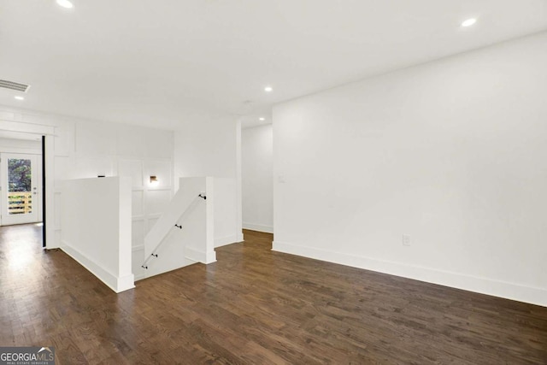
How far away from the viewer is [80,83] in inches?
143

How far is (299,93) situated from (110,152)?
15.7ft

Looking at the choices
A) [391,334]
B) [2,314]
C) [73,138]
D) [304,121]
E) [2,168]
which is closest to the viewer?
[391,334]

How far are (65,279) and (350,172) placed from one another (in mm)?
4312

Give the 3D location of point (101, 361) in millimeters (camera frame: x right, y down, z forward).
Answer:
(-1256, 1303, 1820)

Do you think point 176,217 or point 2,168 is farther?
point 2,168

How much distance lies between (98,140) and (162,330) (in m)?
5.27

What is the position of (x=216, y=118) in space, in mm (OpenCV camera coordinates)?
(-1316, -1484, 5777)

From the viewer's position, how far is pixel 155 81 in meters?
3.64

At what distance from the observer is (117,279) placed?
9.86ft

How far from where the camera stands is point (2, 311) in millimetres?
2561

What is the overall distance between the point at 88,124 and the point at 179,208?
3270 mm

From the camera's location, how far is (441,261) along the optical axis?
306cm

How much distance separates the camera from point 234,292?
114 inches

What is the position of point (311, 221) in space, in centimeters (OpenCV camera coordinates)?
(64, 66, 420)

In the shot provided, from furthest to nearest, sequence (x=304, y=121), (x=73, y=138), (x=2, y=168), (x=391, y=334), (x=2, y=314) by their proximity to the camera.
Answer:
(x=2, y=168) > (x=73, y=138) > (x=304, y=121) > (x=2, y=314) > (x=391, y=334)

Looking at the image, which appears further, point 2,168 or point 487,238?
point 2,168

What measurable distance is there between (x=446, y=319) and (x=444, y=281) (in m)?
0.84

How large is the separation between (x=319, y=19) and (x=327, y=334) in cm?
278

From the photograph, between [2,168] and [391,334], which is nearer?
[391,334]

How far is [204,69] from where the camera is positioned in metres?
3.28

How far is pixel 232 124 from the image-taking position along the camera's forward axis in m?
5.52

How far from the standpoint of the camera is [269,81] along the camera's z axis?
367cm
